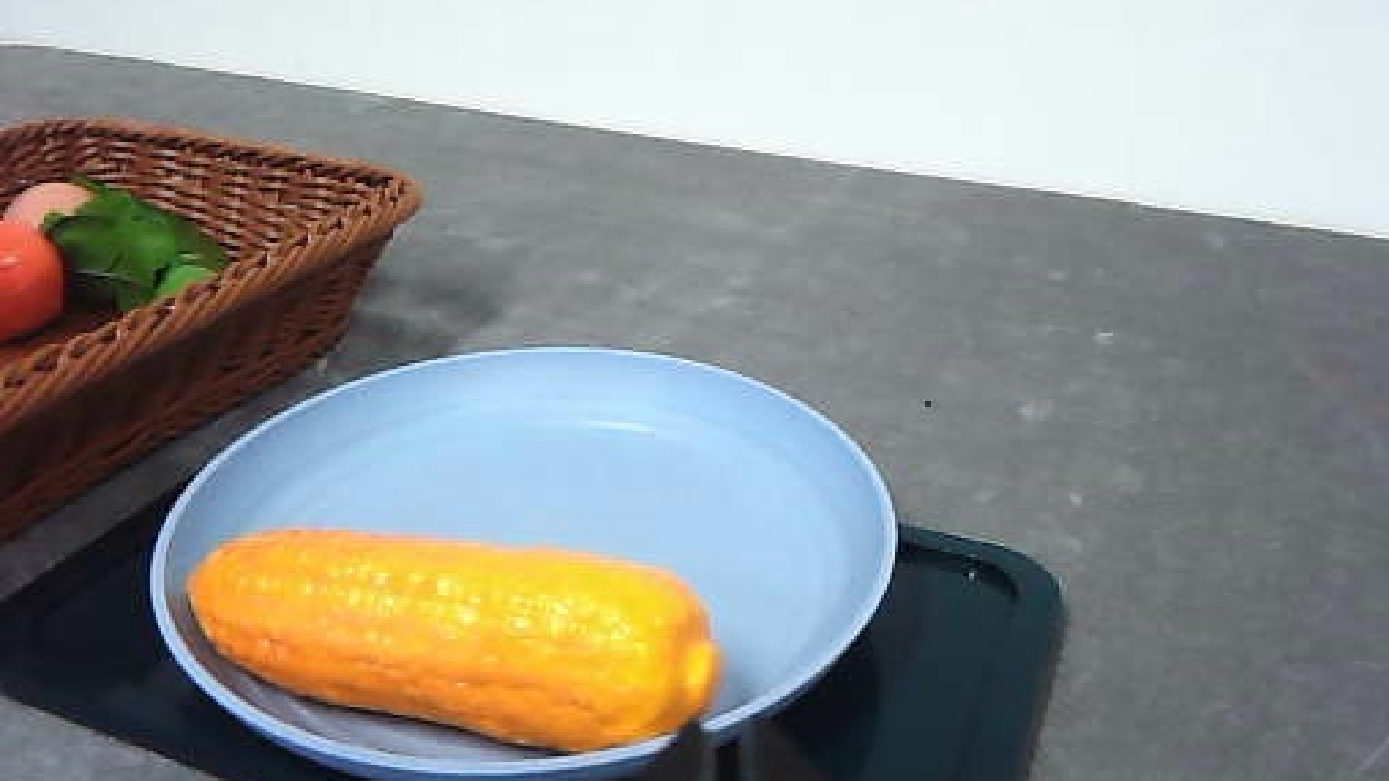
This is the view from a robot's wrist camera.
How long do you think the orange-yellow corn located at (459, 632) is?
around 5.1 inches
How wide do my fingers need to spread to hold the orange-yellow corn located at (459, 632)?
around 1.7 inches
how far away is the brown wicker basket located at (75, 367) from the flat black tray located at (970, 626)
around 10.3 inches
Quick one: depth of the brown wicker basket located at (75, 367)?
around 13.6 inches
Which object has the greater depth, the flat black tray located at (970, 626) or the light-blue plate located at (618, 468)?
the light-blue plate
